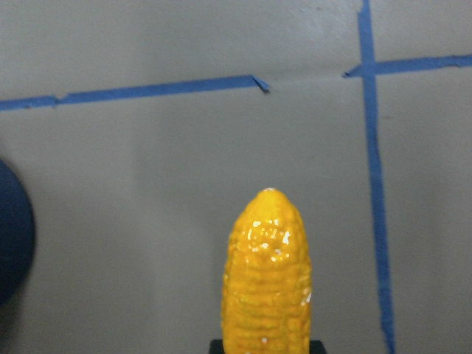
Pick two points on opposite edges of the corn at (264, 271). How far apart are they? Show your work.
Actual size ≈ 3.4 cm
Opposite edges: (225, 271), (310, 271)
Apparent size = 310 - 225 = 85 px
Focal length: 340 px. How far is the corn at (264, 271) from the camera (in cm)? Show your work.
Depth = focal length · actual size / apparent size = 340 · 3.4 / 85 = 13.6 cm
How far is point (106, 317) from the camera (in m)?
0.30
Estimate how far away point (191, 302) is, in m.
0.28
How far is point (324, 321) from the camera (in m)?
0.27
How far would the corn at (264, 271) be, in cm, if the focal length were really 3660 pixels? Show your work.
Depth = focal length · actual size / apparent size = 3660 · 3.4 / 85 = 146.4 cm
